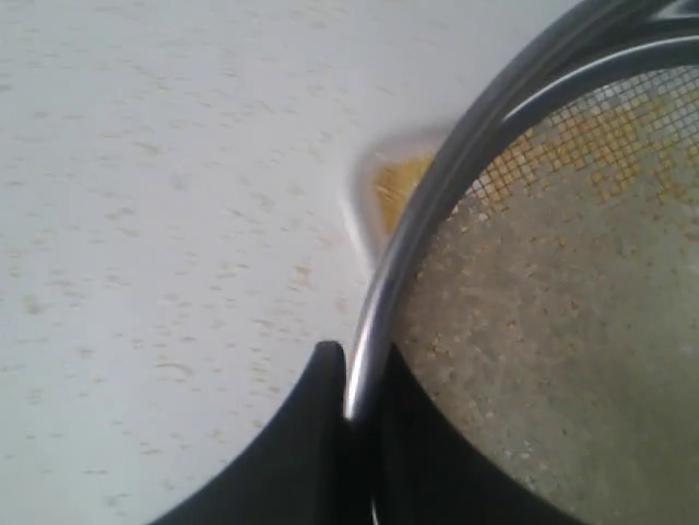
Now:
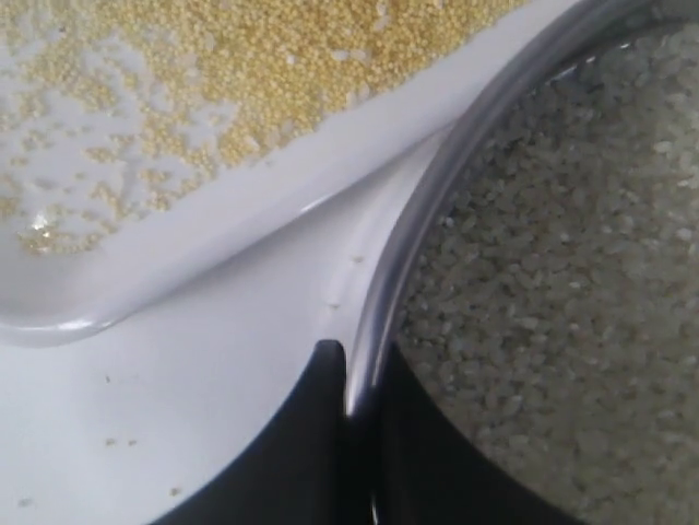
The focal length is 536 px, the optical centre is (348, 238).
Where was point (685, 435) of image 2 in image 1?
out of view
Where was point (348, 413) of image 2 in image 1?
on the gripper
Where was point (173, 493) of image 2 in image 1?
out of view
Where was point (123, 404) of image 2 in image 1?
out of view
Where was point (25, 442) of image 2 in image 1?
out of view
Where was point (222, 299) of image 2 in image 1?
out of view
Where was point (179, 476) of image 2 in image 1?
out of view
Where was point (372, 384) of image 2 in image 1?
on the gripper
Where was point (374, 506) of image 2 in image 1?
on the gripper
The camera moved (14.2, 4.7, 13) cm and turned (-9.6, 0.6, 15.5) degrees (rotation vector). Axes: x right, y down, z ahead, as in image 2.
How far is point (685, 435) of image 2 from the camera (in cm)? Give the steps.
Match in image 1: out of view, so can't triangulate
Depth ≈ 13.3 cm
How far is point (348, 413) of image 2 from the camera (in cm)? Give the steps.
Match in image 1: it moves with the camera, so can't triangulate
Depth ≈ 9.3 cm
